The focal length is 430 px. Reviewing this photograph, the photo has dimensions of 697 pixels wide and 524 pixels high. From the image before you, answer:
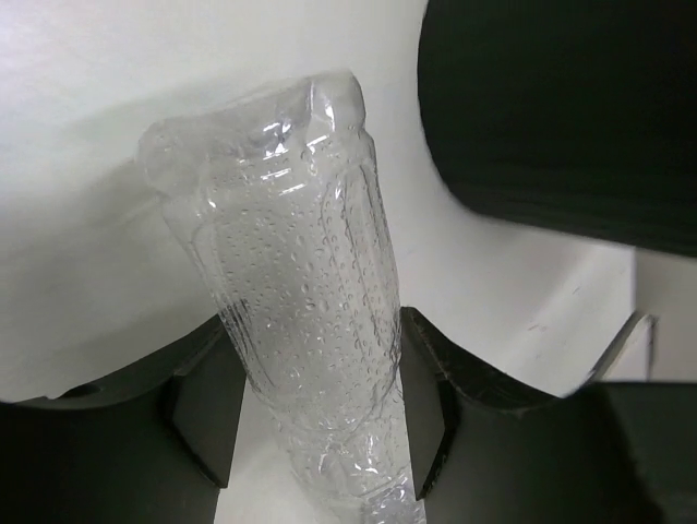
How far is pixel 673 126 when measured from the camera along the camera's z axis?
15.0 centimetres

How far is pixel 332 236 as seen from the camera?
12.5 cm

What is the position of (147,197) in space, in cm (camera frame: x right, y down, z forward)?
(-7.4, -2.4, 15.6)

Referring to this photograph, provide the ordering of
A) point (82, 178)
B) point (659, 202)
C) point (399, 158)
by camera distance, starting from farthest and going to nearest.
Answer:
point (399, 158)
point (659, 202)
point (82, 178)

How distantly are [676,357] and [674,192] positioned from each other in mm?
608

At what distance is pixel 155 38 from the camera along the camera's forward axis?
0.485 ft

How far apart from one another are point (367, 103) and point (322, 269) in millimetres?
123

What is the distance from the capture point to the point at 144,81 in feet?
0.486

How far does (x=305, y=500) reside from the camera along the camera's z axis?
238 millimetres

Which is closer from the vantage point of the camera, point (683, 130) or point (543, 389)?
point (683, 130)

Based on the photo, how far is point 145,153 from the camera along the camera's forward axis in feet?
0.499

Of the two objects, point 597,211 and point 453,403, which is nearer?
point 453,403

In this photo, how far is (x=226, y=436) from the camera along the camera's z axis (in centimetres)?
11.5

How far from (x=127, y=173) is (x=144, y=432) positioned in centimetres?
11.0

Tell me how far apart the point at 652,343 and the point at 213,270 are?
2.370 feet

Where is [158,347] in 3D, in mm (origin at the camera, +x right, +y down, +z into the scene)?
(-76, 34, 168)

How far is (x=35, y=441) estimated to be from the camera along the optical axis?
0.048 m

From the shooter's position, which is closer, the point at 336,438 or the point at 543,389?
the point at 336,438

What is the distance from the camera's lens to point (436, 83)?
22.4 cm

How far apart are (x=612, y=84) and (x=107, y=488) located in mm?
193

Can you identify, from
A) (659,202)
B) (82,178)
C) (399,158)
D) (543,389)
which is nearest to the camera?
(82,178)

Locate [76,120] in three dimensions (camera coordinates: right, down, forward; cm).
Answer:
(-8.9, -4.6, 13.7)

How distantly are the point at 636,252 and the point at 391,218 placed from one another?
0.444 m
